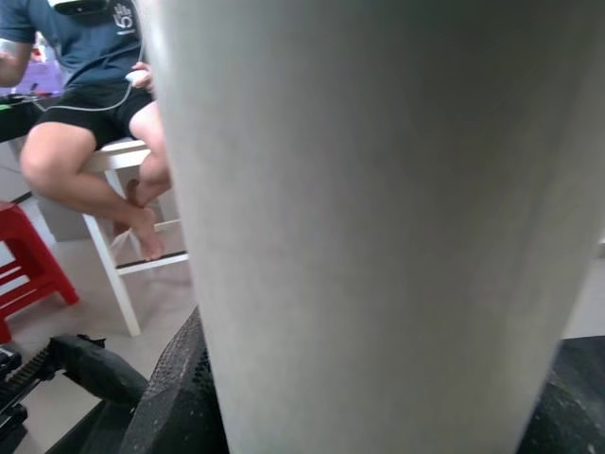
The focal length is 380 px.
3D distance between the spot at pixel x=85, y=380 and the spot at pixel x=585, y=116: 0.248m
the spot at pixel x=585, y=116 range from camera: 0.044m
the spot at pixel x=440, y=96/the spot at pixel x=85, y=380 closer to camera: the spot at pixel x=440, y=96
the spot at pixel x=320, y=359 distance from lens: 0.056m
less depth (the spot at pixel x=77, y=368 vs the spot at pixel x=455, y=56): the spot at pixel x=455, y=56
